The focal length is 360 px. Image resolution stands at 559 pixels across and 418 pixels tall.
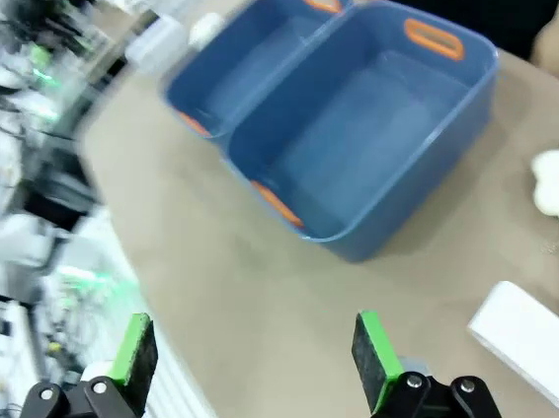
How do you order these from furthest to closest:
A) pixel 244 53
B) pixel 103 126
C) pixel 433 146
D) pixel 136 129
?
pixel 103 126
pixel 136 129
pixel 244 53
pixel 433 146

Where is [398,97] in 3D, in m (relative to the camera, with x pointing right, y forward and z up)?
(0.149, 0.420, 0.142)

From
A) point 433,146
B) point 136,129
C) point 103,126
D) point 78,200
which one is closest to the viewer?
point 433,146

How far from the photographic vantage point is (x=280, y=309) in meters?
0.393

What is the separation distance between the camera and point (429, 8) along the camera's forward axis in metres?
0.454

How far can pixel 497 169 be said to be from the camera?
1.079 feet

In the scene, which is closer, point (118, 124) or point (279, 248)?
point (279, 248)

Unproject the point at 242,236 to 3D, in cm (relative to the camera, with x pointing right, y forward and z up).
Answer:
(-4.8, 46.2, -3.5)

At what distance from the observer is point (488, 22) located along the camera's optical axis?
1.307 feet

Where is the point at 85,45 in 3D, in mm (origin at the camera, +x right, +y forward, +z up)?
(-1129, 1724, 965)

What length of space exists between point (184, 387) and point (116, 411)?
23.45 inches

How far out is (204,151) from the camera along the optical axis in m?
0.569

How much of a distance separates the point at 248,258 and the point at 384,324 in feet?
0.623

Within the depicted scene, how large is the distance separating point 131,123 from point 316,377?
66.1cm

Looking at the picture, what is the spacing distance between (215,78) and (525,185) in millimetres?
480

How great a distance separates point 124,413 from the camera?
0.253 ft

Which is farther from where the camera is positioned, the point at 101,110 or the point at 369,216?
the point at 101,110

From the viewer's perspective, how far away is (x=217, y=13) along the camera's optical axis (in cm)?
76.6

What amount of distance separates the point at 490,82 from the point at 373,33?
19.5 cm

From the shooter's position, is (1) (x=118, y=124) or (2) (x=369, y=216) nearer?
(2) (x=369, y=216)

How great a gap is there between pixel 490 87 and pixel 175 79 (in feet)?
1.449

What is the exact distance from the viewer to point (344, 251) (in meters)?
0.322

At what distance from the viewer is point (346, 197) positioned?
0.404 metres
